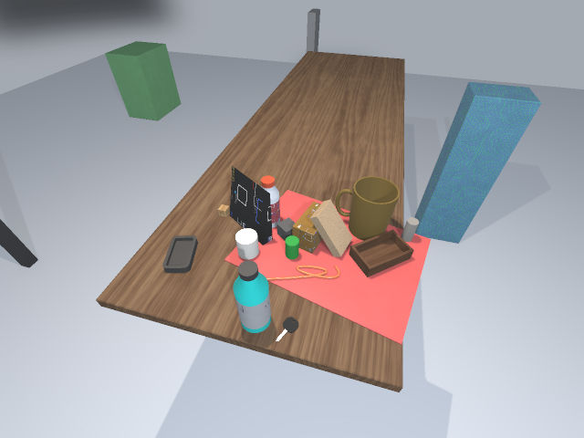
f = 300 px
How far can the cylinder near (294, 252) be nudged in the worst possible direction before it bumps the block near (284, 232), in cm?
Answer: roughly 2.3 centimetres
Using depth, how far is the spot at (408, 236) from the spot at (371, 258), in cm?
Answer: roughly 11.0 centimetres
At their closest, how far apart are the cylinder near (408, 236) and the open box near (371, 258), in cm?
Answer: roughly 2.2 centimetres
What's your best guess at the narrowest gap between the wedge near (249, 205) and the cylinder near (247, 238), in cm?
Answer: roughly 1.1 centimetres
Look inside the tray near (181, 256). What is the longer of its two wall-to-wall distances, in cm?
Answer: roughly 7.9 centimetres
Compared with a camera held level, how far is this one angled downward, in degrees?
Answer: roughly 44 degrees
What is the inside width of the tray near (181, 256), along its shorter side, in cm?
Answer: roughly 4.2 centimetres
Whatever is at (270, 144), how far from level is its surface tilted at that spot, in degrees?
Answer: roughly 0 degrees
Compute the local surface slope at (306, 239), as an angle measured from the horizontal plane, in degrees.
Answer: roughly 90 degrees
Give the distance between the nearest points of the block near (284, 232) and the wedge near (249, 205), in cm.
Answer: roughly 1.9 centimetres
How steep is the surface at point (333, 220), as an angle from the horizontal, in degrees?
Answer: roughly 53 degrees
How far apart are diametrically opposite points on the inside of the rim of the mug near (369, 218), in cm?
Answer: roughly 9.1 centimetres
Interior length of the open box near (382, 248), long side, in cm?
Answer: roughly 10.5 centimetres
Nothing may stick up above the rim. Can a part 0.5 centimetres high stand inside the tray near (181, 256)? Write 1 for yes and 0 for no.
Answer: 1
